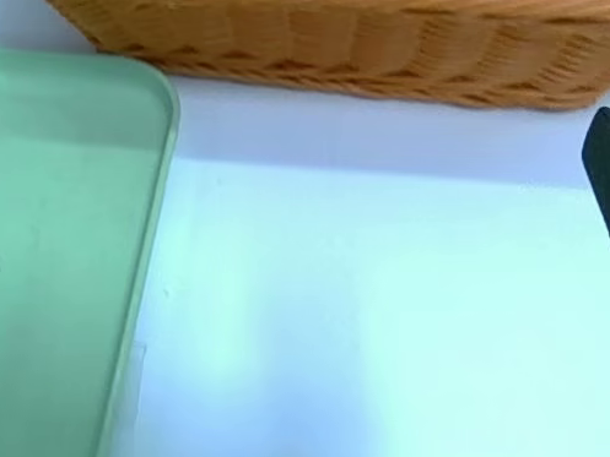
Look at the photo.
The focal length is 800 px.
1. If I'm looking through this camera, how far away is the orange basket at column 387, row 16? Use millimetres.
Approximately 295 mm.
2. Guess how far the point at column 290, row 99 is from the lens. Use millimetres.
367 mm or so.
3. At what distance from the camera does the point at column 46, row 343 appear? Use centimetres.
About 28.2 cm.
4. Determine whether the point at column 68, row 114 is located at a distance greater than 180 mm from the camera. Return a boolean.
True
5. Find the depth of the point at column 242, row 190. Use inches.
13.1 in from the camera.
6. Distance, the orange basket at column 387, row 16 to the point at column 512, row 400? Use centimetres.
14.2 cm
